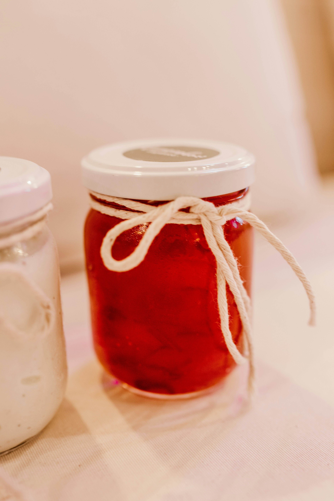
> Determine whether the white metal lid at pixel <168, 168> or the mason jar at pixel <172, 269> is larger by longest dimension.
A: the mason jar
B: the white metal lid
A
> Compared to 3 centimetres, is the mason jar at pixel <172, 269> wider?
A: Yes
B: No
A
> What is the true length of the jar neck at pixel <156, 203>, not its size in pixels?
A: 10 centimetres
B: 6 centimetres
B
